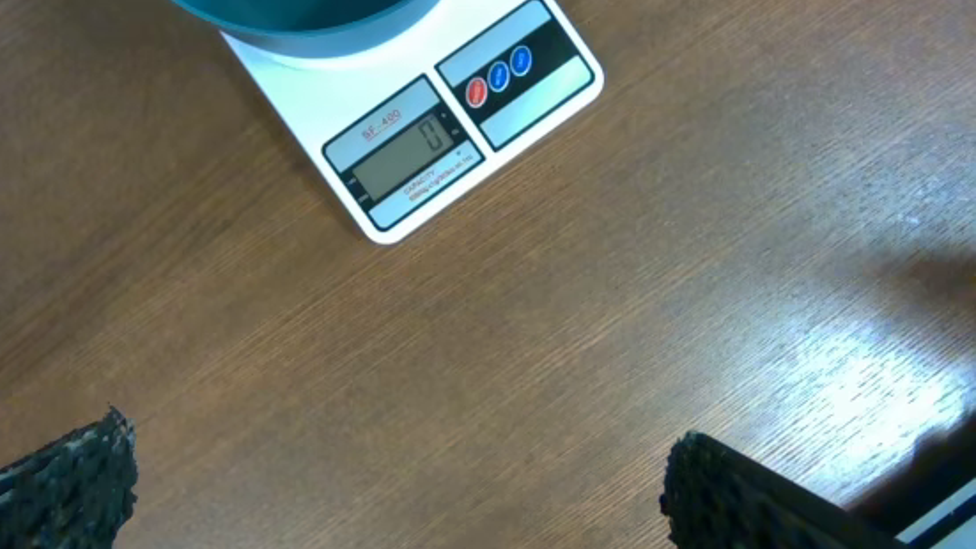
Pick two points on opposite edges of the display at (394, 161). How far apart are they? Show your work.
Real size ~ 5.2 cm
Opposite edges: (361, 185), (442, 128)
Size in the image = sqrt((442 - 361)**2 + (185 - 128)**2) = 99 px
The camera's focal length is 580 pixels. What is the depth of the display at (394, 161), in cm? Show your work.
Distance = focal length * real size / size in the image = 580 * 5.2 / 99 = 30.5 cm
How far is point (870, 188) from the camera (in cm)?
30.9
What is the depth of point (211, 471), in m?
0.307
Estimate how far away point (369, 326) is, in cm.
31.1
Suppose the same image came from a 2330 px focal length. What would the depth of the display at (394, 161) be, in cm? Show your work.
Distance = focal length * real size / size in the image = 2330 * 5.2 / 99 = 122.4 cm
